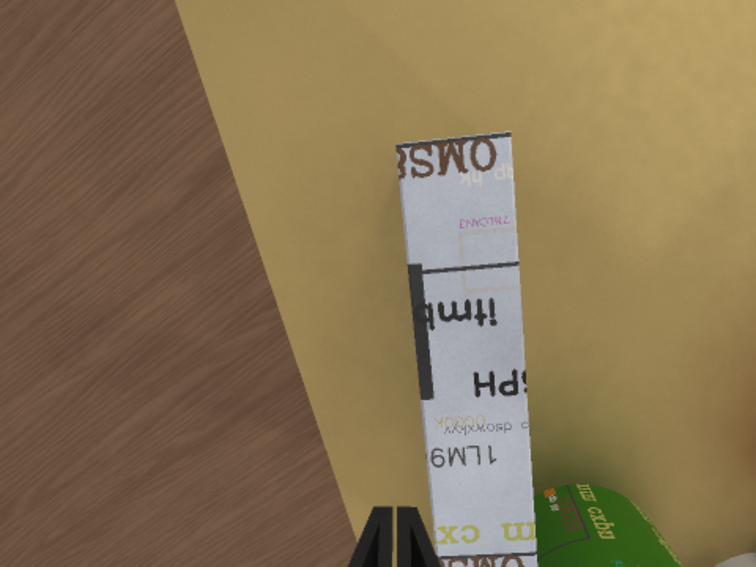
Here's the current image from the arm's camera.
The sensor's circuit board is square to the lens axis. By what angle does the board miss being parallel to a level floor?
about 12 deg
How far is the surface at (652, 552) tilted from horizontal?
about 87 deg
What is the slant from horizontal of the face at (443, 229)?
about 0 deg
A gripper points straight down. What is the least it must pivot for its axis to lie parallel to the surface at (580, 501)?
about 4 deg
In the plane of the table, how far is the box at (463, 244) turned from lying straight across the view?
about 84 deg
